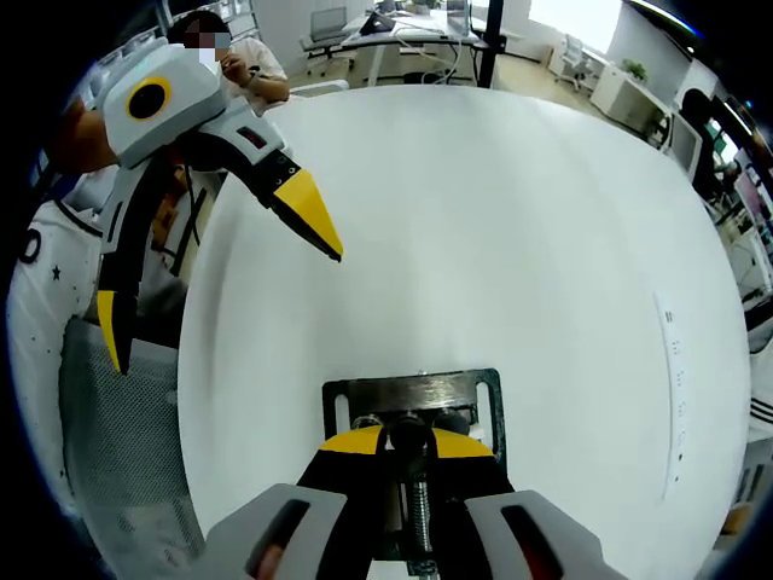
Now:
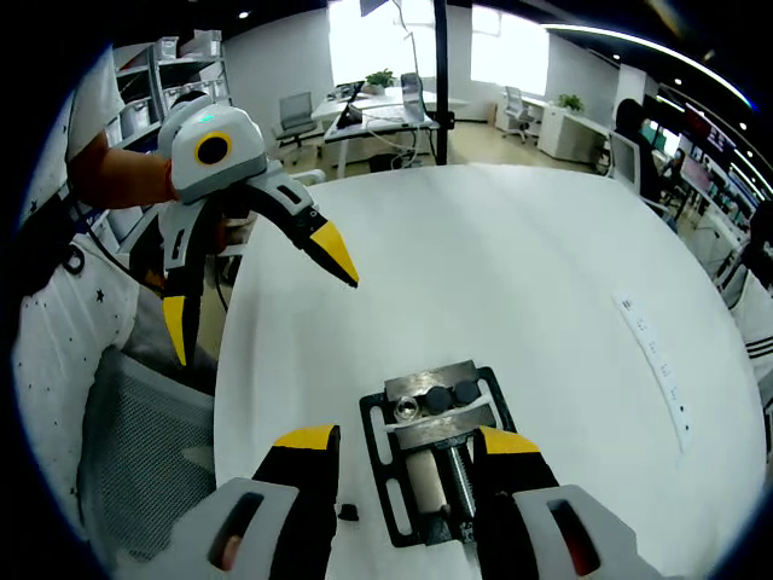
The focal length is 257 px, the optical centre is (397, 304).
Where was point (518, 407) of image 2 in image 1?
[517, 428]
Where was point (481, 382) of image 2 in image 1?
[480, 387]
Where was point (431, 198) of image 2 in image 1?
[465, 122]
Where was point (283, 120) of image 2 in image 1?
[313, 33]
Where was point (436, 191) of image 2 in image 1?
[473, 115]
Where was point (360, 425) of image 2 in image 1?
[320, 418]
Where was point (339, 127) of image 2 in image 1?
[363, 34]
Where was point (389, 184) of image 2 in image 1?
[415, 99]
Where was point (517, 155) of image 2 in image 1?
[567, 100]
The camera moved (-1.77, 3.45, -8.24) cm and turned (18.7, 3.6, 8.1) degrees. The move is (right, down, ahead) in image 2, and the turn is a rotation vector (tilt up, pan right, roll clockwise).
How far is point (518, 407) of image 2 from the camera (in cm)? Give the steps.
Match in image 1: (517, 428)
Lens distortion: too large to triangulate
Estimated depth ≈ 22.4 cm
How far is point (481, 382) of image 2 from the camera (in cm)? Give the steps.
Match in image 1: (480, 387)
Lens distortion: small
With the camera's turn undone = (480, 387) rotated by (-18.7, -3.6, -8.1) degrees = (494, 477)
Shift in y = 477 - 382 = 95 px
Pixels from centre = 477 - 304 = 173 px
Depth = (focal length × move down - pixels from centre × move ahead) / shift = (257 × 3.45 - 173 × (-8.24)) / 95 = (886.65 - (-1425.52)) / 95 = 2312.17 / 95 = 24.3 cm
